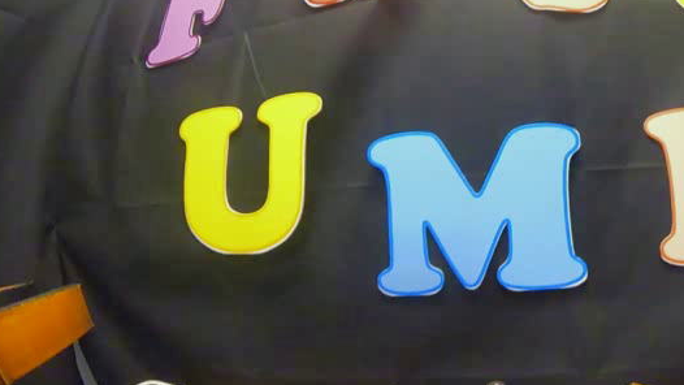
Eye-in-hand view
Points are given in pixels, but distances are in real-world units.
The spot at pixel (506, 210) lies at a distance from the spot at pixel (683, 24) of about 54.0 centimetres.
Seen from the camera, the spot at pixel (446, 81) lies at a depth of 68.1 centimetres.
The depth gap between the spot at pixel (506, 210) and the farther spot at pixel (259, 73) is 20.0 centimetres.
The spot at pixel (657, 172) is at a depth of 52.4 centimetres.
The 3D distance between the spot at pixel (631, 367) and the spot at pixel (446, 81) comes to 64.5 centimetres.
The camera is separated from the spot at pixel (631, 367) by 50.5 centimetres.
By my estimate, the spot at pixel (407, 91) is 70.4 centimetres from the camera.
